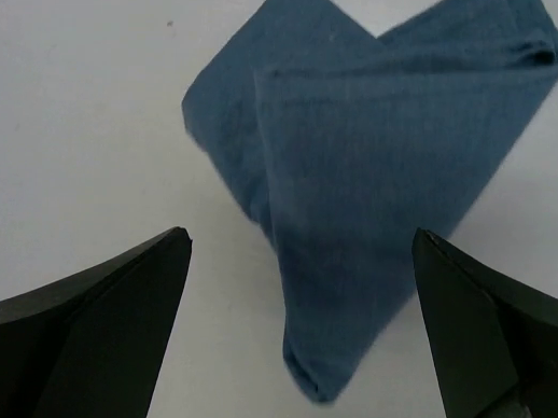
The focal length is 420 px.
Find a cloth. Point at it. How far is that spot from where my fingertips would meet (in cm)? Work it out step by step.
Where the fingertips would meet: at (300, 239), depth ≈ 14.9 cm
Cloth: at (350, 138), depth ≈ 25.6 cm
Forward = object depth − fingertip depth = 25.6 − 14.9 = 10.7 cm
Right of the fingertips ≈ 2.6 cm
Down from the fingertips ≈ -4.9 cm
Distance = √(forward² + right² + down²) = √(10.7² + 2.6² + (-4.9)²) = 12.1 cm
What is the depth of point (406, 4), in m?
0.259
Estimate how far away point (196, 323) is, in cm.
31.1
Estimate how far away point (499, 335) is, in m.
0.081
